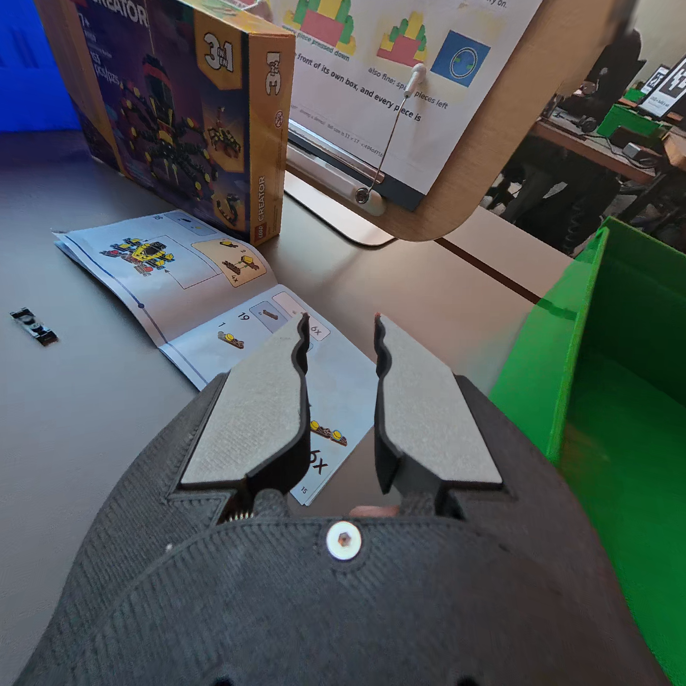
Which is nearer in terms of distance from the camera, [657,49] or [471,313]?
[471,313]

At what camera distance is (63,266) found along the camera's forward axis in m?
0.204

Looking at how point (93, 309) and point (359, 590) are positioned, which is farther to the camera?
point (93, 309)

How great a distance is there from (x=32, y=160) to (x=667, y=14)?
18.963ft

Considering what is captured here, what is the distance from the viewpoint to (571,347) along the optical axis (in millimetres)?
122

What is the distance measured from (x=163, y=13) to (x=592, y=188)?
1815 mm

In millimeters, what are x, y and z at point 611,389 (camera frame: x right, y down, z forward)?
(250, 43, 268)

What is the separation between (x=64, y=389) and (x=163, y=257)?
10.5cm

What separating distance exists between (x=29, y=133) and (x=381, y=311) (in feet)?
1.283

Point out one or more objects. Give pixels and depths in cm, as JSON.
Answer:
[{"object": "open instruction booklet", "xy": [178, 274], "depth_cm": 20.0}, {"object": "small black plate", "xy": [34, 326], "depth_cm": 17.0}, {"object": "lego box", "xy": [174, 111], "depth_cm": 20.7}, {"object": "wooden clipboard stand", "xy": [464, 148], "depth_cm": 21.0}, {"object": "green bin", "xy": [612, 371], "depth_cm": 28.4}]

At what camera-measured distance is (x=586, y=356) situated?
0.950 ft

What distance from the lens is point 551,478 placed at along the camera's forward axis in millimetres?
64

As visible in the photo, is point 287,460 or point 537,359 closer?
point 287,460

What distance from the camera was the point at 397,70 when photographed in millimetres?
213

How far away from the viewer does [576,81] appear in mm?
1075

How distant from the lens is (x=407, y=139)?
221mm

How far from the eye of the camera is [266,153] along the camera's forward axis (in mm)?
213

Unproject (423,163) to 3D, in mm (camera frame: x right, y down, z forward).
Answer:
(62, -137, 220)
